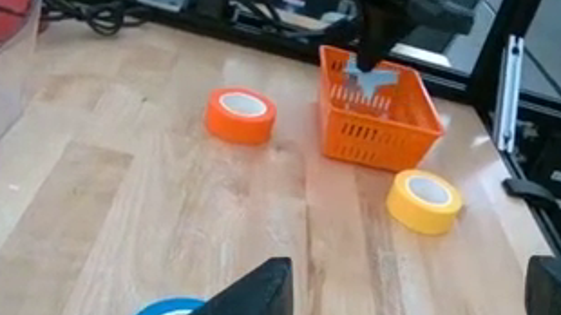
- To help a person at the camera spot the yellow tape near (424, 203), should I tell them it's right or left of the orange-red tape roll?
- right
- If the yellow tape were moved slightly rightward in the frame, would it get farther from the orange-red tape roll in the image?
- yes
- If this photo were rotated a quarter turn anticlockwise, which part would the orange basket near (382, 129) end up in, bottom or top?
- top
